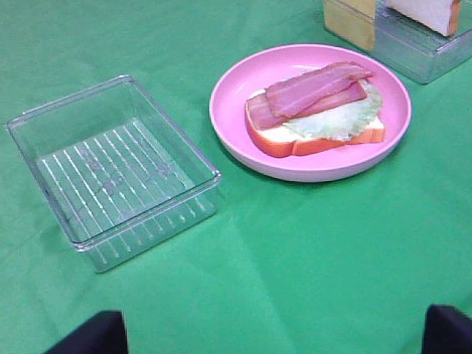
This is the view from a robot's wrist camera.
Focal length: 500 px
gap fingertips the container at [126, 183] (mm) ... 405
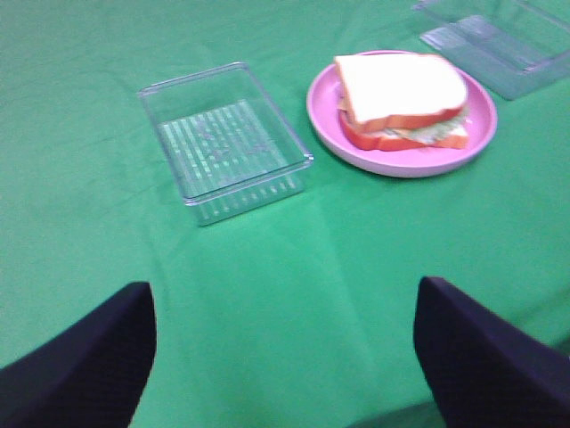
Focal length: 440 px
gap fingertips the container at [236, 156] (mm) ... 395
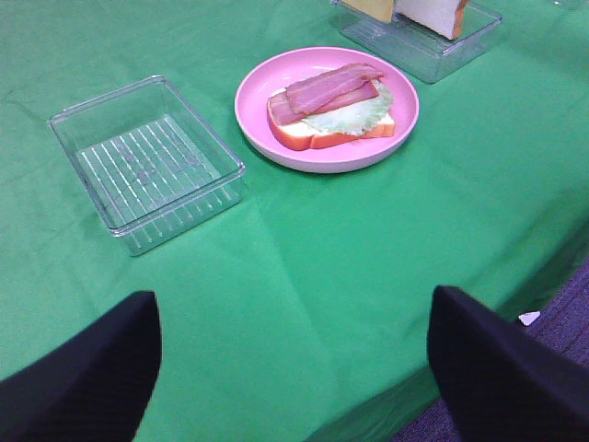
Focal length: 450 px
gap fingertips the container at [158, 174] (mm) ... 405
